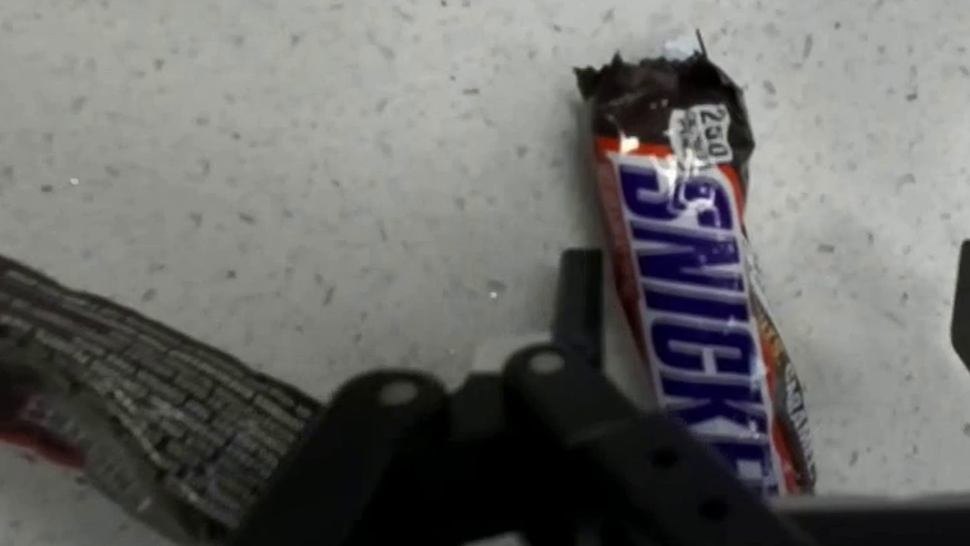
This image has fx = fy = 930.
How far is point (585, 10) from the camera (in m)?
0.182
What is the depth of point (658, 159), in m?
0.162
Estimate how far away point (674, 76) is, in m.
0.167
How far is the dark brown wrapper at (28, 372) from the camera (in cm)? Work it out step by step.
Actual size ≈ 2.7 cm
Edges: (3, 439), (62, 286)
Size in pixels = √((62 − 3)² + (439 − 286)²) = 164 px
Depth = focal length × actual size / size in pixels = 930 × 2.7 / 164 = 15.3 cm
